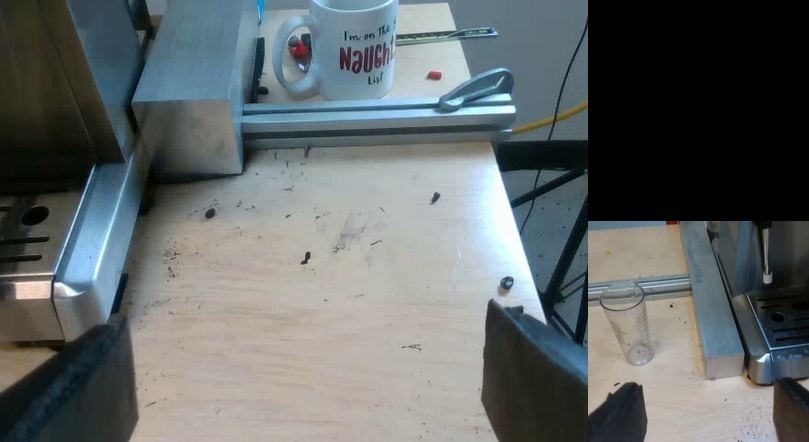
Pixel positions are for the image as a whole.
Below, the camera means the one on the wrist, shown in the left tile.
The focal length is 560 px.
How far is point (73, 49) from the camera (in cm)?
37.5
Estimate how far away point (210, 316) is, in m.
0.397
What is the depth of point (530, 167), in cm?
158.2
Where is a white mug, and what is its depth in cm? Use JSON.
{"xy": [347, 46], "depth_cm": 51.7}
